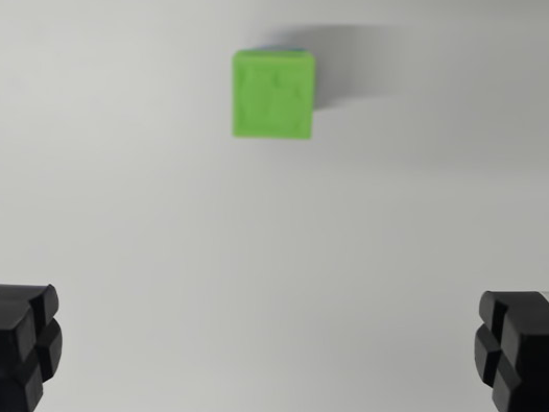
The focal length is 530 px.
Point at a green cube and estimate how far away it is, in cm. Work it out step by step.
Position in the image: (275, 80)
Edges: (234, 94), (313, 94)
Span in the image = 313 - 234 = 79 px
Actual span ≈ 5.3 cm
Depth = focal length * actual span / span in the image = 530 * 5.3 / 79 = 35.6 cm
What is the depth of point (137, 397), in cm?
54.4
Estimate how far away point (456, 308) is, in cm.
51.6
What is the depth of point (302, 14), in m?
0.44
